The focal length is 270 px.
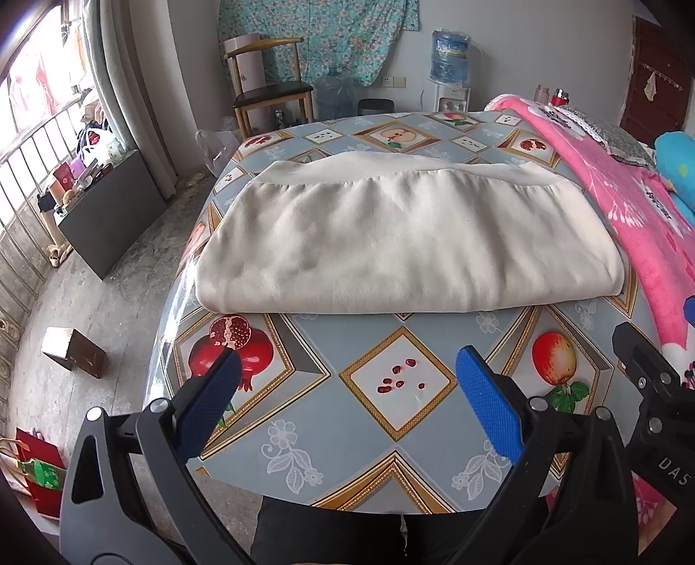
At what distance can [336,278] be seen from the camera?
0.22 m

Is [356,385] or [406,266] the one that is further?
[406,266]

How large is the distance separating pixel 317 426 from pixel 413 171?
280mm

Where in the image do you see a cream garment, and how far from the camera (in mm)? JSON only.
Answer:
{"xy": [404, 244], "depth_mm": 239}

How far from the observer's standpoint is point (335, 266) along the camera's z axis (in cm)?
23.4

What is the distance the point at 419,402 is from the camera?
177 mm

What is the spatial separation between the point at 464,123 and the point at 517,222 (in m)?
0.41

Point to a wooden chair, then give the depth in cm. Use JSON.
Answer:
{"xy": [269, 91], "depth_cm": 110.3}

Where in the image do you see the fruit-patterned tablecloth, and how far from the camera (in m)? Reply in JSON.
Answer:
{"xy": [391, 417], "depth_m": 0.171}

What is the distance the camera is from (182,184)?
1.35m

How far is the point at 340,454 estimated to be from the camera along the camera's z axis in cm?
15.7

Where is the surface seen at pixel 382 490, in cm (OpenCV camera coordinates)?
(2.3, 15.0, 14.2)

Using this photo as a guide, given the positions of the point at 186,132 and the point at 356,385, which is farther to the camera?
the point at 186,132

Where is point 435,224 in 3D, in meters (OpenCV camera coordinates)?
(0.082, -0.049, 0.242)

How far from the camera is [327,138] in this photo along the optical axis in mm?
472

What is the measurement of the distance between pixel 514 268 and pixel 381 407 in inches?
6.56

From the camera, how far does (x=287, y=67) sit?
4.585 ft

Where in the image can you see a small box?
(74, 352)

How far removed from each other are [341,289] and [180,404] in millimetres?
158

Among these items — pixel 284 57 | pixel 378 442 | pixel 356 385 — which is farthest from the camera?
pixel 284 57

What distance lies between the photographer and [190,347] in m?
0.21

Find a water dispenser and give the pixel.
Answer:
[450,74]
